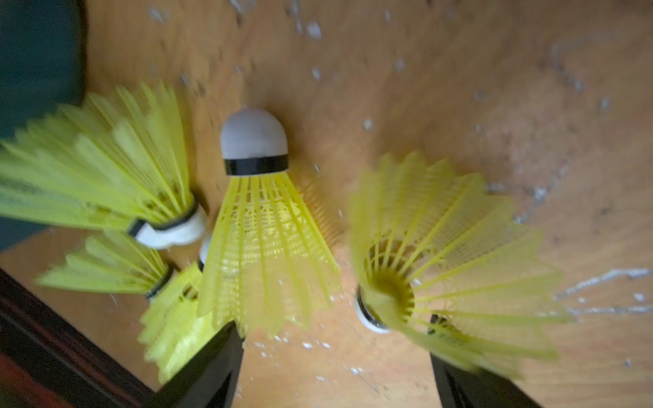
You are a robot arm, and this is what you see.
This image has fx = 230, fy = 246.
which way to nudge the arm for the shuttlecock near [94, 166], left or right
Answer:
left
Robot, how far forward along the gripper's pointing direction is the shuttlecock near [94, 166] from your fingertips?
Answer:
43 millimetres
wrist cam says up or down from the tool axis for the shuttlecock near [94, 166]?
Answer:
up
